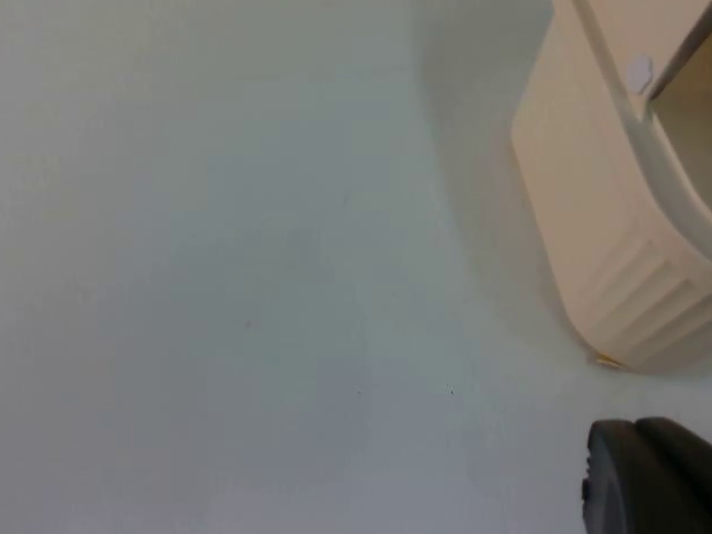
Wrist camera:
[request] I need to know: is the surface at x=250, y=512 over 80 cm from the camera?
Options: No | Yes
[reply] No
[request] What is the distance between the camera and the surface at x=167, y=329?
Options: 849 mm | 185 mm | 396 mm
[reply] 396 mm
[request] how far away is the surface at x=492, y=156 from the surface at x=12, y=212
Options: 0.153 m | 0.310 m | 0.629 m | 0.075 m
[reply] 0.310 m
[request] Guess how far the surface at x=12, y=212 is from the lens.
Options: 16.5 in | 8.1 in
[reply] 16.5 in
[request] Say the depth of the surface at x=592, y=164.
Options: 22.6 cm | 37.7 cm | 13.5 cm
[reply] 37.7 cm
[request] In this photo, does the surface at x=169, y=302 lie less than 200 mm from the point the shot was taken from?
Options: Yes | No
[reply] No
